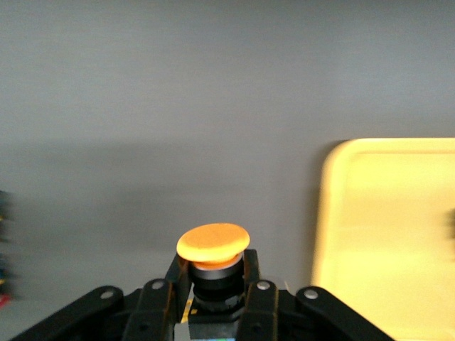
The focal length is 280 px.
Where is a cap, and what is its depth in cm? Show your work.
Location: (214, 244)
Edge pixels: (176, 247), (250, 241)
Size in pixels = √((250 - 176)² + (247 - 241)²) = 74 px
True size ≈ 4.0 cm
Depth = focal length × true size / size in pixels = 280 × 4.0 / 74 = 15.1 cm
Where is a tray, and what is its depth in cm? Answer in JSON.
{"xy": [384, 234], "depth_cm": 35.6}
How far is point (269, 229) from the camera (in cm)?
36.2
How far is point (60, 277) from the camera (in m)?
0.398
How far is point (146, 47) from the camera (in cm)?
30.4
